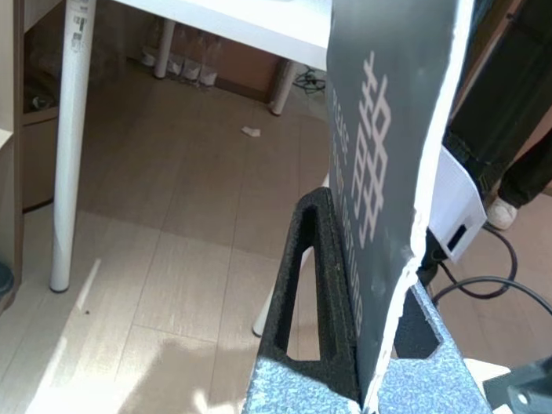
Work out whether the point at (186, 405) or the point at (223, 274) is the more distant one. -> point at (223, 274)
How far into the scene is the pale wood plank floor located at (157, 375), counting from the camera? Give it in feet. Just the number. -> 3.5
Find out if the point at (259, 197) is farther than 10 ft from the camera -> no
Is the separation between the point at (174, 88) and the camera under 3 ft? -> no
